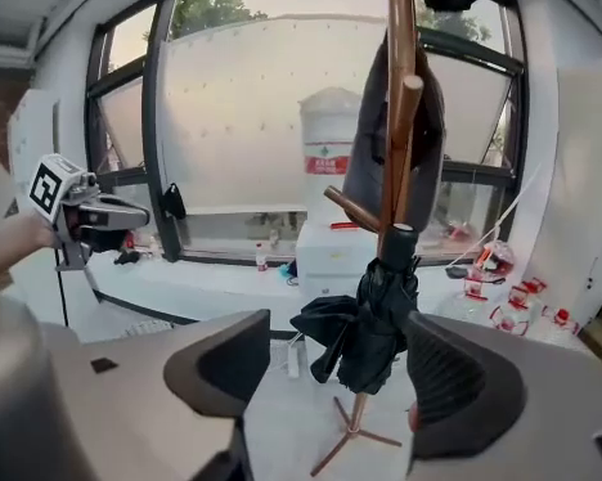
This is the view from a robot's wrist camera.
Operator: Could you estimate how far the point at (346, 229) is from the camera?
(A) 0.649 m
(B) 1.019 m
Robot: A
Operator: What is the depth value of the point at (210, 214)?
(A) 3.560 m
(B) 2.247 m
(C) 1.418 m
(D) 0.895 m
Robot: C
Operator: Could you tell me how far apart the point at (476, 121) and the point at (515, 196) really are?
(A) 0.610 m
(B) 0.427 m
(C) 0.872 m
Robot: A
